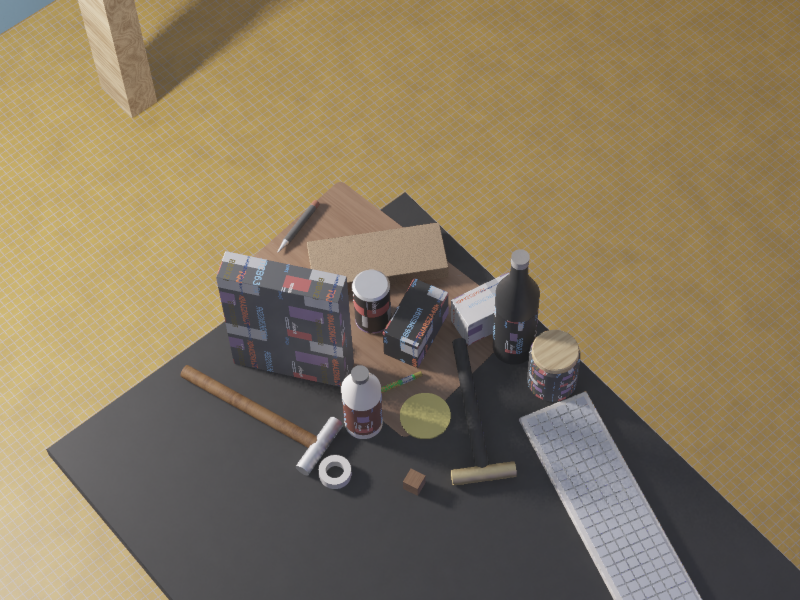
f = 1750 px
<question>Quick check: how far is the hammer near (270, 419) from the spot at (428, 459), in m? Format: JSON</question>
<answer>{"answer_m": 0.28}</answer>
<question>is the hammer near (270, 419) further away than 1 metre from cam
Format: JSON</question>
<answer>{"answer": true}</answer>
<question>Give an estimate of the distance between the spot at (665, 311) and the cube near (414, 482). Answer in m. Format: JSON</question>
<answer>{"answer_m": 1.35}</answer>
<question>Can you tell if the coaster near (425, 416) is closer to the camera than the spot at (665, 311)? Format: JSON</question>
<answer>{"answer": true}</answer>
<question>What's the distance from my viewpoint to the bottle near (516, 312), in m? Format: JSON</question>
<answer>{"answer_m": 2.97}</answer>
